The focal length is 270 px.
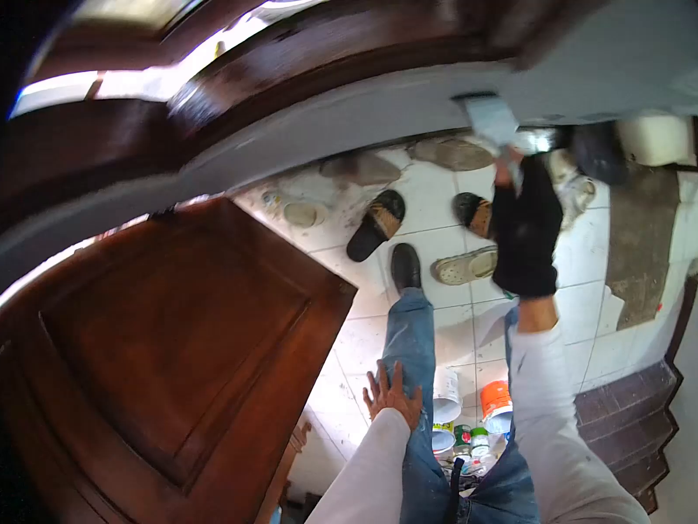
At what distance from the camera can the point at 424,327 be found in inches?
30.17

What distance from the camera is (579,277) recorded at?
72.4 centimetres

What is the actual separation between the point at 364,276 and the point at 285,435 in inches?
27.38

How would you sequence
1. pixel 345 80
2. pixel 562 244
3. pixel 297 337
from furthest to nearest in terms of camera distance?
1. pixel 562 244
2. pixel 297 337
3. pixel 345 80

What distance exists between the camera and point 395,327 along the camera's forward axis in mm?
792

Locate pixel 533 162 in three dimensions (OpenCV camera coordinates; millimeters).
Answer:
(567, -330, 661)

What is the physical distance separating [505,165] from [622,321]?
121.6 cm

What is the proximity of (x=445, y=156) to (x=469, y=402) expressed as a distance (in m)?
1.219

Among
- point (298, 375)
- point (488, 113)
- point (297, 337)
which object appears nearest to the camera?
point (488, 113)

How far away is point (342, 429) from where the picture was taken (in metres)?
1.374

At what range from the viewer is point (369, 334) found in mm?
1095

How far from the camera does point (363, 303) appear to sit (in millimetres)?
1046

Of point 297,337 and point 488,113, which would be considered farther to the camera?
point 297,337

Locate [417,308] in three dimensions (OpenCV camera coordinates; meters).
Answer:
(0.210, 0.143, 0.805)

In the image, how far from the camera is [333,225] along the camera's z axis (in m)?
0.925

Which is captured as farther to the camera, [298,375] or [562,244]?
[562,244]

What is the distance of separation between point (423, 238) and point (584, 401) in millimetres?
1250

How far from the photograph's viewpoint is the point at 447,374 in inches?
39.22

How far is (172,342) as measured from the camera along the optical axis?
40.7cm

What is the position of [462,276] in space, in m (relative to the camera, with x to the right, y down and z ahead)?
(0.377, 0.047, 0.841)

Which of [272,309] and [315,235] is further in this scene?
[315,235]

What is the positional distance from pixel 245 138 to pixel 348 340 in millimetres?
965

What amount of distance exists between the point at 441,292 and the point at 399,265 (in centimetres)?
17.7
